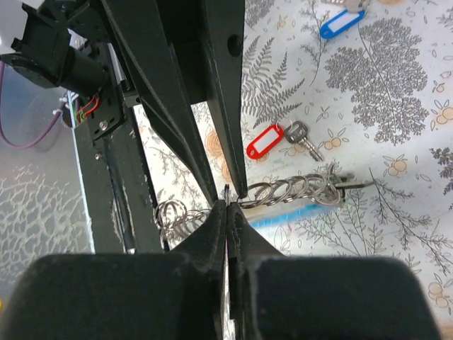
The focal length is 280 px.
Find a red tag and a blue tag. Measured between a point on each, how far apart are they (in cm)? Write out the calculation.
Red tag: at (266, 140), depth ~ 31.0 cm
Blue tag: at (340, 23), depth ~ 29.4 cm
Offset in the image plane ~ 14.6 cm
Depth offset = 31.0 - 29.4 = 1.6 cm
Straight-line distance = sqrt(offset in the image plane**2 + depth offset**2) = sqrt(14.6**2 + 1.6**2) = 14.7 cm
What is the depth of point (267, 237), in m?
0.294
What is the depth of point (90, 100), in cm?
45.0
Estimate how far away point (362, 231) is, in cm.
25.4
